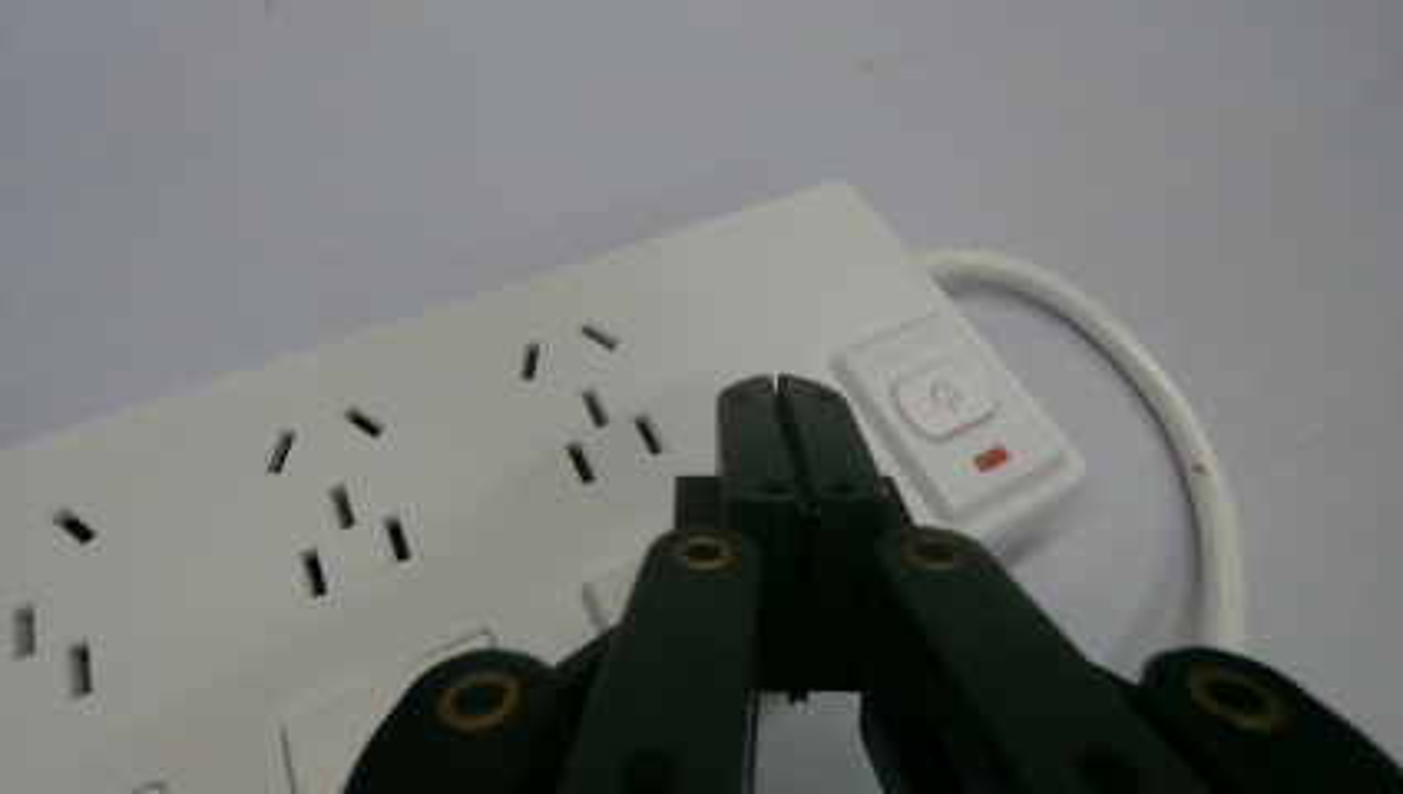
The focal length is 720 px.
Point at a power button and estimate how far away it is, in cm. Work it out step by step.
Location: (948, 401)
Endpoints: (930, 367), (961, 430)
Apparent span = √((961 − 930)² + (430 − 367)²) = 70 px
Actual span ≈ 1.3 cm
Depth = focal length × actual span ÷ apparent span = 720 × 1.3 ÷ 70 = 13.4 cm
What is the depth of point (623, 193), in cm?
19.1
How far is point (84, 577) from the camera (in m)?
0.107
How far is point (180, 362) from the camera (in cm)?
15.6
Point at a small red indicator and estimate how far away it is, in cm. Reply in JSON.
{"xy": [991, 458], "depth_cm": 12.7}
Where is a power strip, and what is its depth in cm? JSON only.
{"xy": [349, 517], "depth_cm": 11.6}
